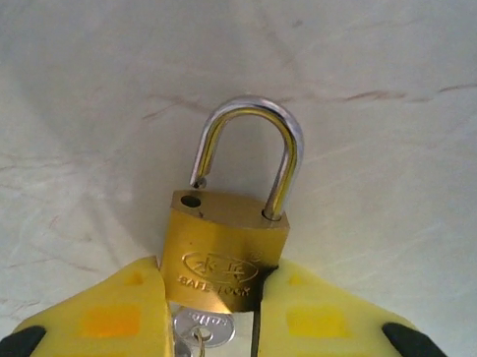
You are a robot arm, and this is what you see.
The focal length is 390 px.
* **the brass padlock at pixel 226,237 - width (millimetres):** 24
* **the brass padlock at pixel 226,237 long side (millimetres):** 46
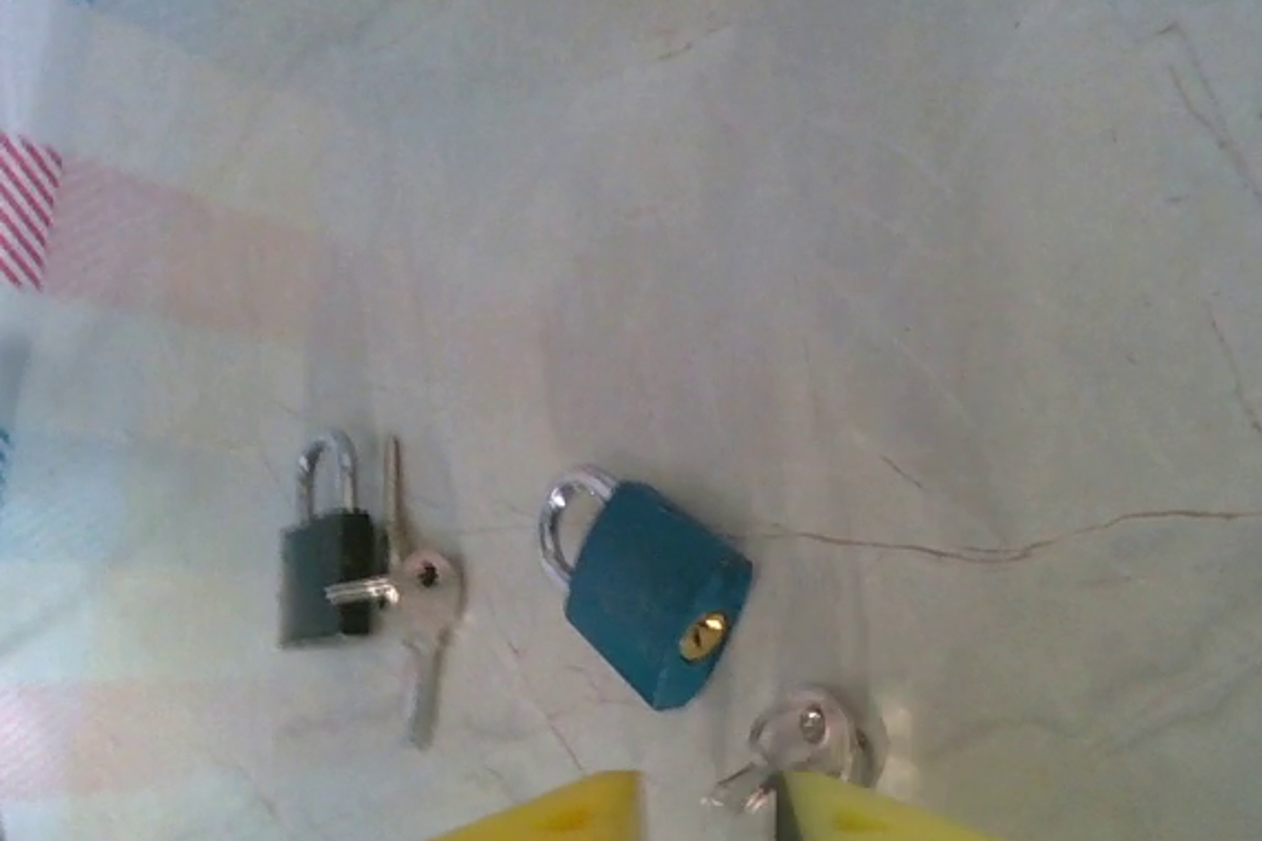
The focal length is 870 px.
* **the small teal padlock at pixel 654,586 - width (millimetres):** 24
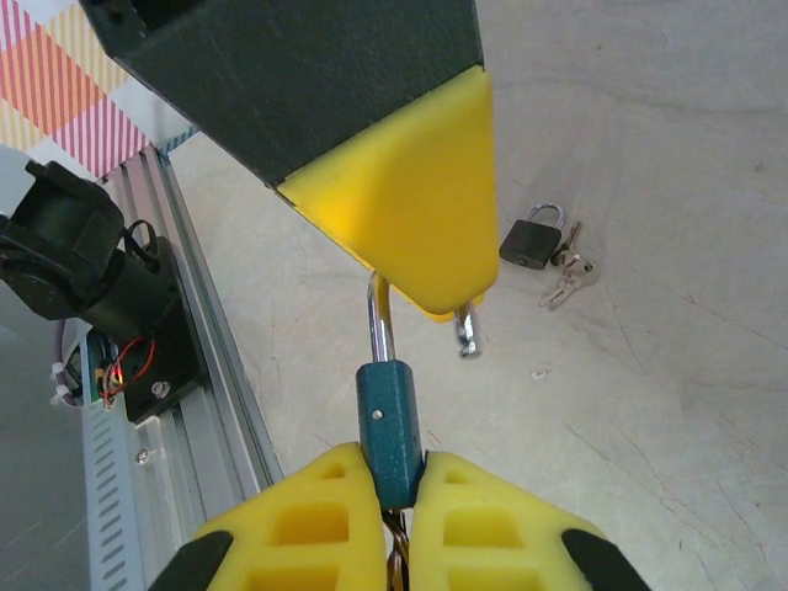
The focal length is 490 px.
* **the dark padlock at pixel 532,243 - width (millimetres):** 32
